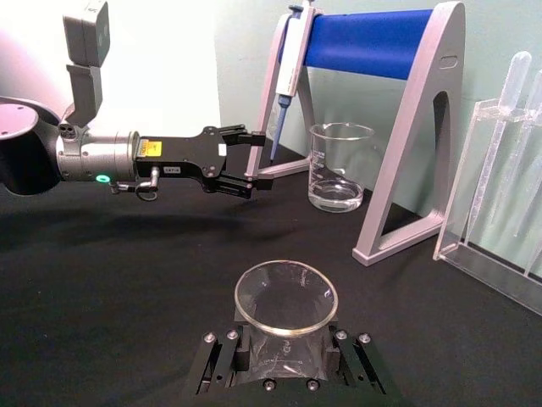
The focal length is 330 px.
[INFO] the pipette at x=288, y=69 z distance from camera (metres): 0.48
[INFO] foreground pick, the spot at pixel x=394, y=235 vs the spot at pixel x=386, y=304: spot at pixel x=386, y=304
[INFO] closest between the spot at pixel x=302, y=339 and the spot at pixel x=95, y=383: spot at pixel x=302, y=339
